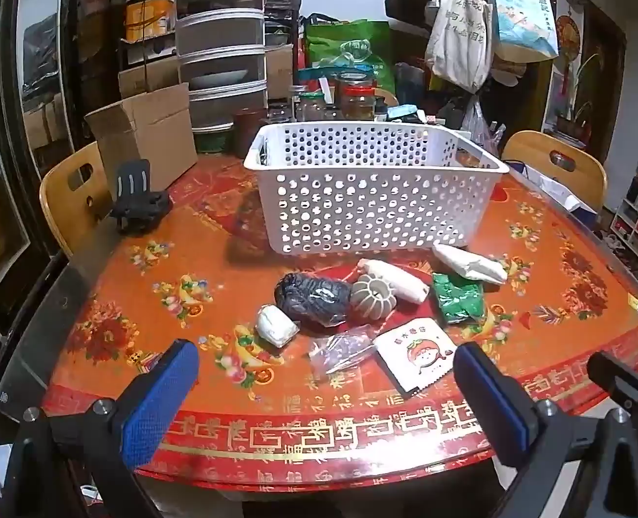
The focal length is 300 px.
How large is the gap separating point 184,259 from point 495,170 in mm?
457

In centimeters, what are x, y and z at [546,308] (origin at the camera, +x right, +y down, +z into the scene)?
(33.7, 7.4, 34.8)

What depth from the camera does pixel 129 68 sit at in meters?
1.027

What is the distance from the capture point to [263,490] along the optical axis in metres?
0.185

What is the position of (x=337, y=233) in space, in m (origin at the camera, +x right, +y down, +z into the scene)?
(0.025, -0.034, 0.399)

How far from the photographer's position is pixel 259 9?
62.8 centimetres

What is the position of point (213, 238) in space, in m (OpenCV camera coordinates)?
(-0.169, -0.033, 0.461)

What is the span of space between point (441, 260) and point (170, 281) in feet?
1.279

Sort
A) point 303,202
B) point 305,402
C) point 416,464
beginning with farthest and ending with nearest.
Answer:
point 303,202 → point 305,402 → point 416,464

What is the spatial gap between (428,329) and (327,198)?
0.630 ft

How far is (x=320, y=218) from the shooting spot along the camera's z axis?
1.234 feet

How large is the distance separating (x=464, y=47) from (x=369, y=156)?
0.870 metres

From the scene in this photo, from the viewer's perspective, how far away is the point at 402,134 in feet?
1.776

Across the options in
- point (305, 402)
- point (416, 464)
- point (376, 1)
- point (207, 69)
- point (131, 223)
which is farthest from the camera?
point (376, 1)

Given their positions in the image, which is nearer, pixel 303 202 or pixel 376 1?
pixel 303 202

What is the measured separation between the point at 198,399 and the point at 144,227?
358 mm

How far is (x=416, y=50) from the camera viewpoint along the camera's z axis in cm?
134.2

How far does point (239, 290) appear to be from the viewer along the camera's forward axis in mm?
367

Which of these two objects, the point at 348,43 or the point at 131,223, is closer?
the point at 131,223

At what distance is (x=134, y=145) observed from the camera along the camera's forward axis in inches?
18.97

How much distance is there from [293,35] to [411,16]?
22.71 inches

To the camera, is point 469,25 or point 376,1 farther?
point 376,1

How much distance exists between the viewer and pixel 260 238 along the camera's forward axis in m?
0.466
